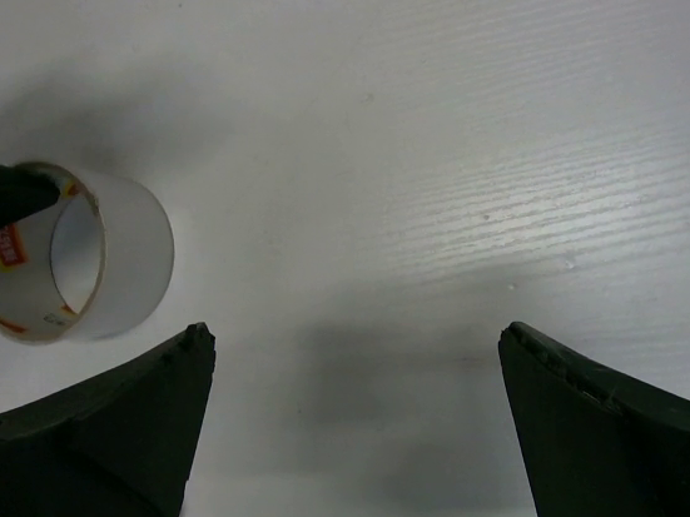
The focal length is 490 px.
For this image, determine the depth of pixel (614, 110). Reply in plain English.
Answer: Approximately 19.2 cm.
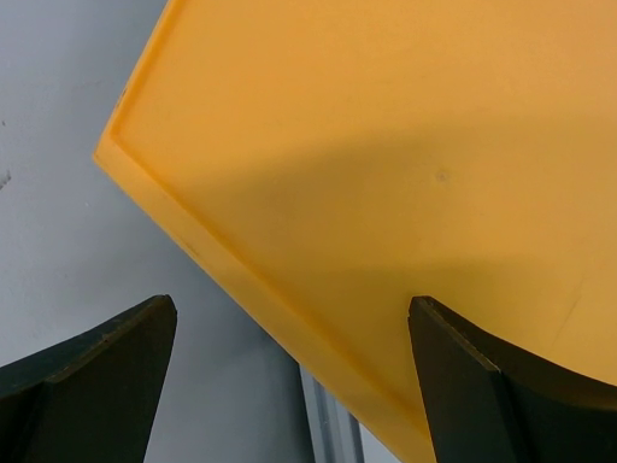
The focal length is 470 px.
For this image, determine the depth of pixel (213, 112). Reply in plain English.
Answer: Approximately 16.2 cm.
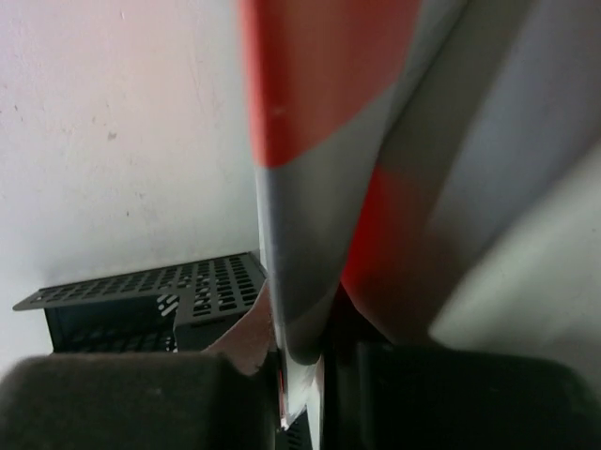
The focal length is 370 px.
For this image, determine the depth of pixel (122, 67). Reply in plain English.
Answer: Approximately 33.5 cm.
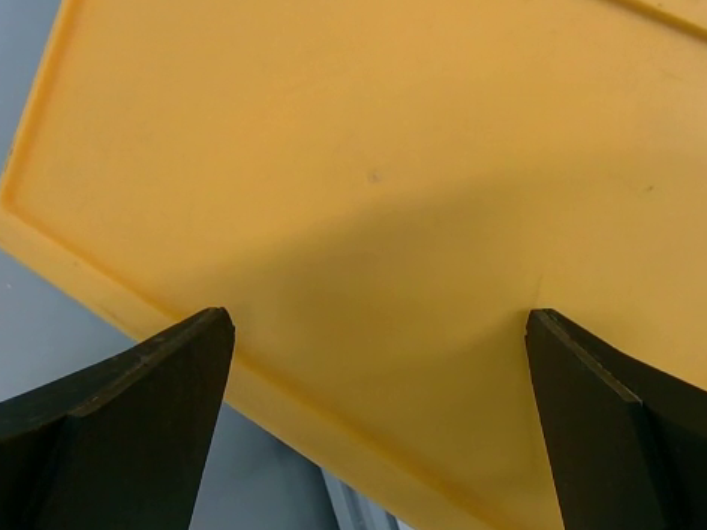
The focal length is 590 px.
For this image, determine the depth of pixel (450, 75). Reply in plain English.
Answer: Approximately 14.5 cm.
